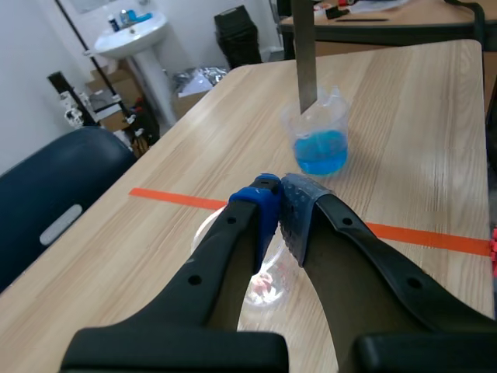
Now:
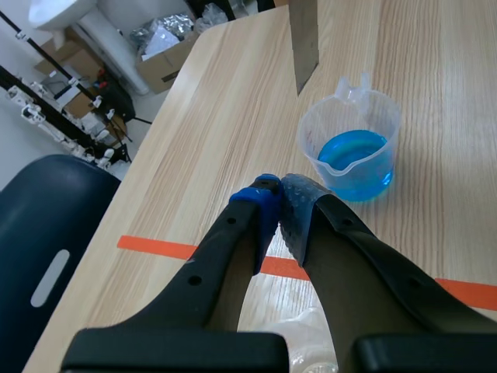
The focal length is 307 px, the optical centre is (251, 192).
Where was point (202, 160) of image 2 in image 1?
[211, 146]
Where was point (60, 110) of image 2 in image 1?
[96, 121]
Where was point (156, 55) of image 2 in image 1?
[191, 95]
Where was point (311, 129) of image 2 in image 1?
[291, 118]
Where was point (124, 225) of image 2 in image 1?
[137, 183]
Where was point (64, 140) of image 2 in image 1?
hidden
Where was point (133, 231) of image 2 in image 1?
[144, 186]
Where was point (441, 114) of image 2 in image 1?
[389, 132]
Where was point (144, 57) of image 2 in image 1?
[180, 95]
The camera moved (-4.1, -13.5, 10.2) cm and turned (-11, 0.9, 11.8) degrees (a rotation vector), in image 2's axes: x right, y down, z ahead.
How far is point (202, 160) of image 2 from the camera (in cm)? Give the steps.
Same point in image 1: (211, 146)
Lens distortion: small
Corrected for the turn = (211, 146) rotated by (11, -0.9, -11.8) degrees = (189, 94)
Parallax in y = 94 - 160 = -66 px
Pixels from centre = 94 - 192 = -98 px
Depth = (focal length · move down - pixels from centre · move ahead) / parallax = (307 · (-13.5) - (-98) · 10.2) / (-66) = (-4144.5 - (-999.6)) / (-66) = -3144.9 / (-66) = 47.6 cm
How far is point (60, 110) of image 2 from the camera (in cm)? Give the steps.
Same point in image 1: (96, 121)
Lens distortion: small
Corrected for the turn = (96, 121) rotated by (11, -0.9, -11.8) degrees = (63, 92)
Parallax in y = 92 - 110 = -18 px
Pixels from centre = 92 - 192 = -100 px
Depth = (focal length · move down - pixels from centre · move ahead) / parallax = (307 · (-13.5) - (-100) · 10.2) / (-18) = (-4144.5 - (-1020)) / (-18) = -3124.5 / (-18) = 173.6 cm
